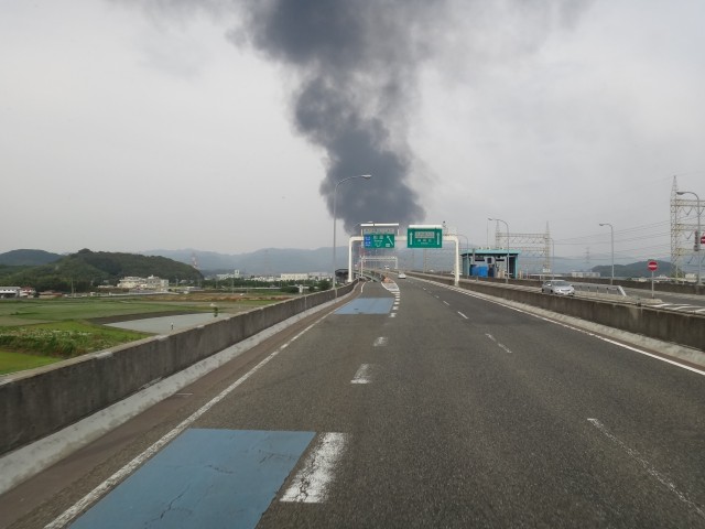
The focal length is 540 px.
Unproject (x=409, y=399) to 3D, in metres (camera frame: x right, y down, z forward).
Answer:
(0.82, 1.95, 7.73)

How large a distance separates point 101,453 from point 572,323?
693 inches

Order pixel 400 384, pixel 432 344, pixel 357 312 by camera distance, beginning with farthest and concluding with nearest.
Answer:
1. pixel 357 312
2. pixel 432 344
3. pixel 400 384

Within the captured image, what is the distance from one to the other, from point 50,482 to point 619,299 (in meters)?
32.3

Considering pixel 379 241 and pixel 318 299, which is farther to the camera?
pixel 379 241

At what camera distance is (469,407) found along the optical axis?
7.27 meters

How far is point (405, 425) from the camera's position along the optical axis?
636 cm

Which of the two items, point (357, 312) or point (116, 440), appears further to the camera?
point (357, 312)

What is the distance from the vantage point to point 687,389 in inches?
330

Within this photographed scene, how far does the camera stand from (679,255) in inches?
2717

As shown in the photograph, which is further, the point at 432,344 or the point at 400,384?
the point at 432,344

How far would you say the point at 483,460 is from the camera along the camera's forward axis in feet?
16.9

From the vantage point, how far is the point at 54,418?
5.48 metres

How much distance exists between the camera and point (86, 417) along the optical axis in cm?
603

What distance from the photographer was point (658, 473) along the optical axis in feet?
15.8

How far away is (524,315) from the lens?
2348 cm

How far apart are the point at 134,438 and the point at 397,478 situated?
3.17 meters

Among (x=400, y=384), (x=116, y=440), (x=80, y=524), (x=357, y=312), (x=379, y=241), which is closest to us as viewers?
(x=80, y=524)

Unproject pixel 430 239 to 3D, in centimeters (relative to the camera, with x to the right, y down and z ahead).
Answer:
(837, -267, 5769)

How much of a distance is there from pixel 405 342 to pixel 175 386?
7.42 meters

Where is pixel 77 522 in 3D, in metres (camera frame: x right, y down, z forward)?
(-2.02, 1.90, 3.94)

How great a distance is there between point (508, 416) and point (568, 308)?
15478 mm

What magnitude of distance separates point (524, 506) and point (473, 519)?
494mm
